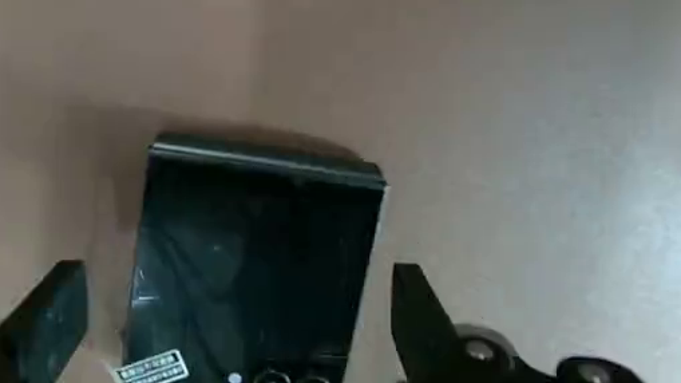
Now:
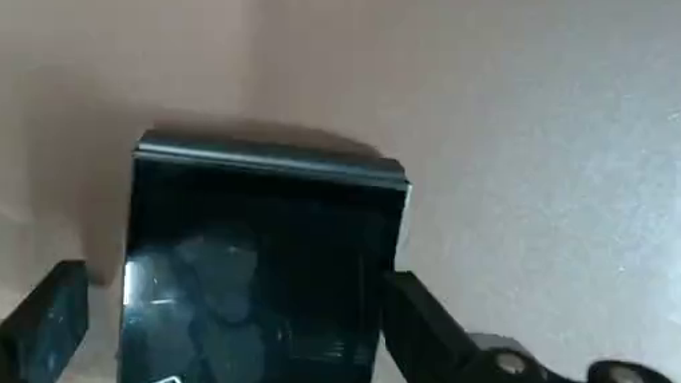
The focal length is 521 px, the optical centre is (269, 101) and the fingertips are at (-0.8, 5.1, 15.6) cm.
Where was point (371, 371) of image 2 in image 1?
[348, 350]
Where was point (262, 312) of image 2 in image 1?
[254, 296]
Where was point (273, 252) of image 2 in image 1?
[265, 243]
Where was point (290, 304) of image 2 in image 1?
[279, 290]
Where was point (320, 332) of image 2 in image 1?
[304, 315]
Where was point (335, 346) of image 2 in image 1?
[317, 327]
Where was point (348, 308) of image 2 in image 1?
[334, 292]
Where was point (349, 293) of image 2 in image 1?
[335, 279]
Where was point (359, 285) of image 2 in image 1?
[343, 272]
